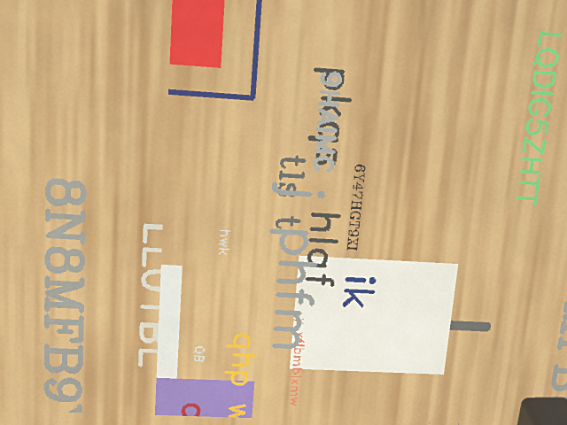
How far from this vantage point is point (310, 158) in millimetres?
191

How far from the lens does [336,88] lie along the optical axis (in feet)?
0.62

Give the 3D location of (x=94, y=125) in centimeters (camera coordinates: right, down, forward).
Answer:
(-5.1, -2.3, 18.4)

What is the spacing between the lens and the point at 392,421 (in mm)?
210

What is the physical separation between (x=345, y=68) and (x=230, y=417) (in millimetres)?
107

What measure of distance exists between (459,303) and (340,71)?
0.08 metres

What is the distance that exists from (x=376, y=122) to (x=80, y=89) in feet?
0.26

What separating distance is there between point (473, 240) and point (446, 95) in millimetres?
43

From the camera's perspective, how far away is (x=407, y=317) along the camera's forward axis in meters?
0.20

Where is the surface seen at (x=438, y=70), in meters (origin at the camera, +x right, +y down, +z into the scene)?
(0.043, -0.039, 0.189)

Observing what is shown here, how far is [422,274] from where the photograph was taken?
201 millimetres

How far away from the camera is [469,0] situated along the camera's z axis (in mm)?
186

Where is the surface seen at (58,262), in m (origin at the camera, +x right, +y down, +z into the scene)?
(-0.062, 0.014, 0.191)

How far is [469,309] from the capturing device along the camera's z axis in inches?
8.04

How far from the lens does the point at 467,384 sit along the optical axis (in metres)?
0.21

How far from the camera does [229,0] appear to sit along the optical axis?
0.18 metres

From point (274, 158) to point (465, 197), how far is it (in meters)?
0.06
